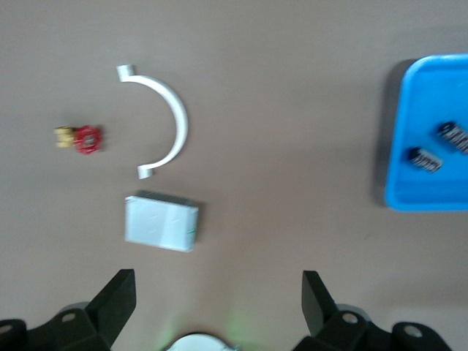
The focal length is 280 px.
1. How far is the white curved clip at pixel (126, 72) from where the fingertips are? Use cm. Roughly is fine.
42 centimeters
